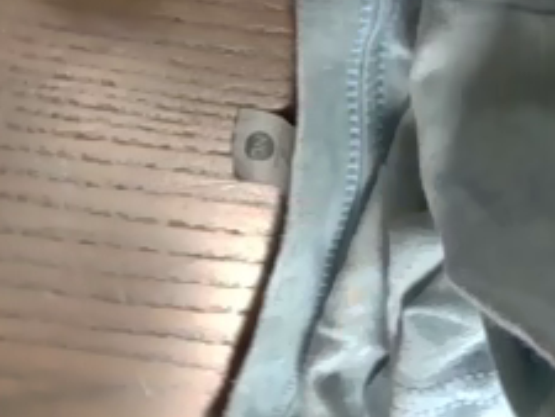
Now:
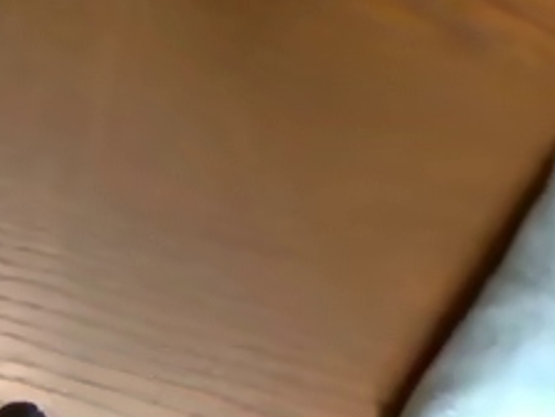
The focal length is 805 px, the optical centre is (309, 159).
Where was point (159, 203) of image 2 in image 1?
[161, 24]
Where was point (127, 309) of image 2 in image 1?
[147, 215]
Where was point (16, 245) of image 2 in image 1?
out of view
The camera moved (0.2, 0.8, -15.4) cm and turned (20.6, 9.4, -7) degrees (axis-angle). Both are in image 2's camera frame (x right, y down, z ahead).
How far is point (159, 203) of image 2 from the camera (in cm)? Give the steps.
In image 1: (161, 24)
Lens distortion: small
Corrected for the turn = (161, 24) rotated by (-20.6, -9.4, 7) degrees = (18, 291)
Shift in x = 18 - 159 = -141 px
Pixels from centre = 18 - 309 = -291 px
Depth = (focal length * move right - pixels from centre * move ahead) / shift = (805 * 0.2 - (-291) * (-15.4)) / (-141) = (161 - 4481.4) / (-141) = -4320.4 / (-141) = 30.6 cm
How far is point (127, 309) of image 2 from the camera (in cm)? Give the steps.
In image 1: (147, 215)
Lens distortion: small
Corrected for the turn = (147, 215) rotated by (-20.6, -9.4, 7) degrees = (-47, 505)
Shift in y = 505 - 309 = 196 px
Pixels from centre = 505 - 159 = 346 px
Depth = (focal length * move down - pixels from centre * move ahead) / shift = (805 * 0.8 - 346 * (-15.4)) / 196 = (644 - (-5328.4)) / 196 = 5972.4 / 196 = 30.5 cm
